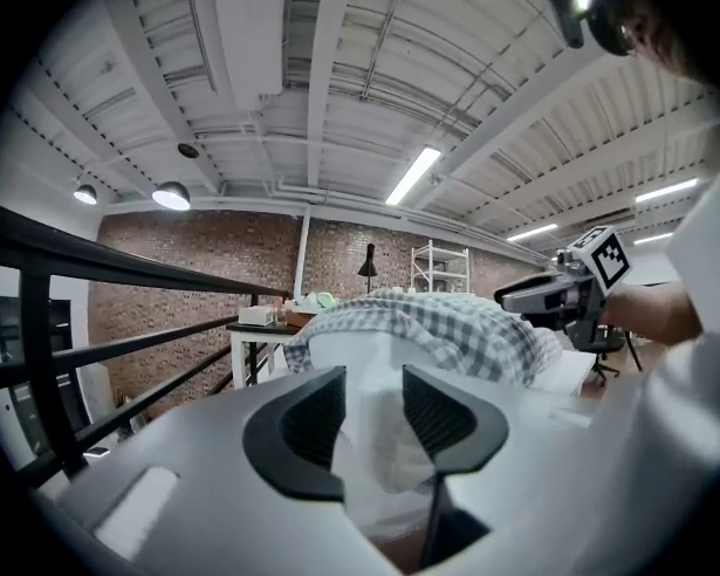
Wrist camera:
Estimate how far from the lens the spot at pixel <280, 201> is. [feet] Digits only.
9.2
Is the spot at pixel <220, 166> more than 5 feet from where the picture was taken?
Yes
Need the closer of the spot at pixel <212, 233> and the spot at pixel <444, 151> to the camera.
spot at pixel <444, 151>
